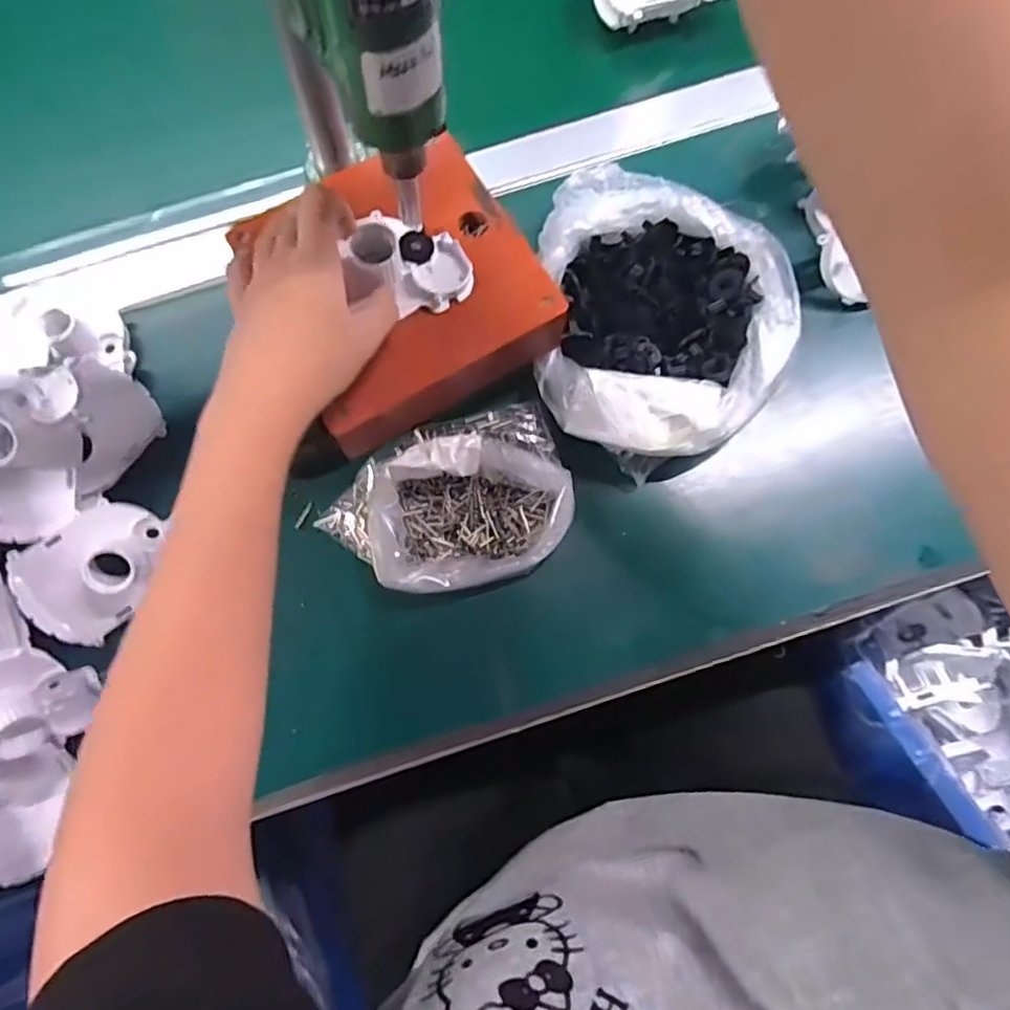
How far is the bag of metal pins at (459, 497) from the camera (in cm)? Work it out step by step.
Opposite edges: (314, 526), (559, 459)
Physical size ≈ 15.2 cm
Apparent size = sqrt((559 - 314)^2 + (526 - 459)^2) = 254 px
Focal length ≈ 630 px
Distance = focal length * physical size / apparent size = 630 * 15.2 / 254 = 37.7 cm
